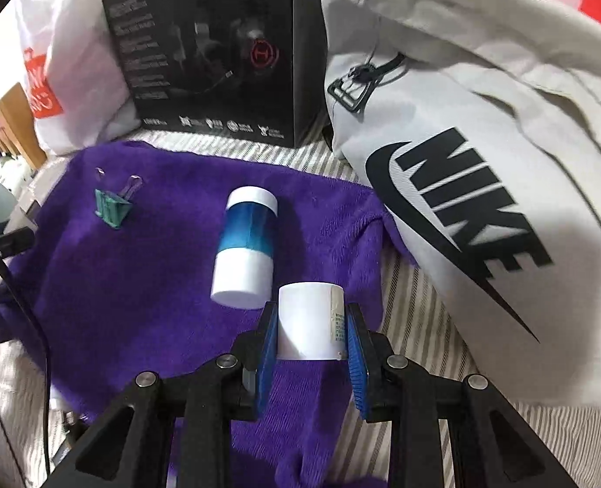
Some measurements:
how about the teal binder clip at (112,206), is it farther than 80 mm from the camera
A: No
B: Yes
B

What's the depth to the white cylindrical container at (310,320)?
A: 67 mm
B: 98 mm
B

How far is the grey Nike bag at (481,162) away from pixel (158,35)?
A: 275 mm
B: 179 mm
A

